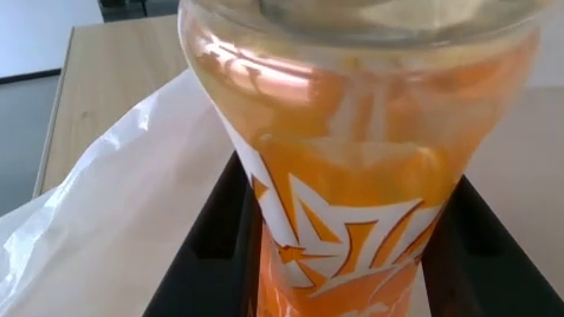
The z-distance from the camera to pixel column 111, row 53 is 56.2 centimeters.
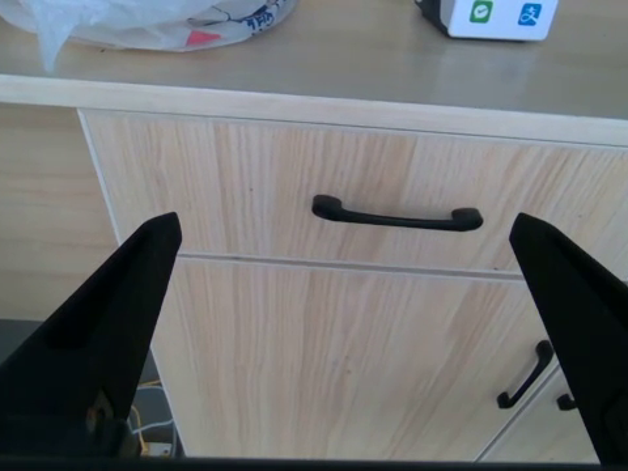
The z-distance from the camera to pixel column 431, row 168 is 29.9 centimeters.
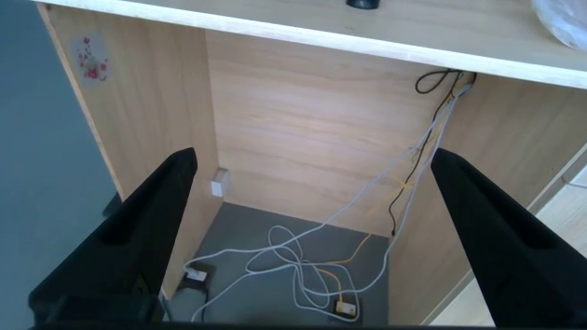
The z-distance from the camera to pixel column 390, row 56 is 35.1 centimeters.
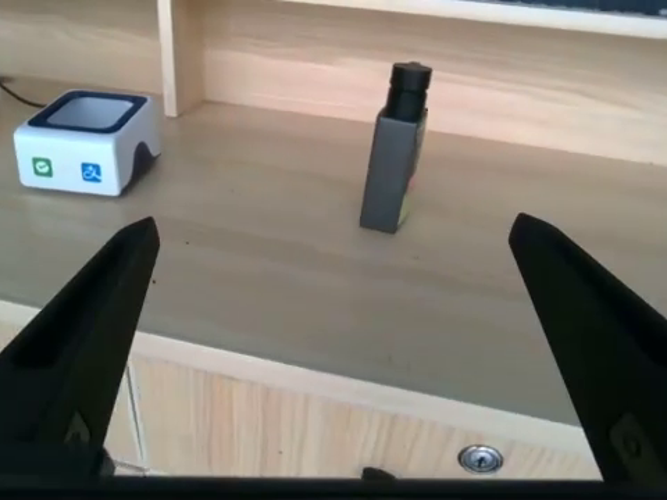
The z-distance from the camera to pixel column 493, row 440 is 27.1 centimeters.
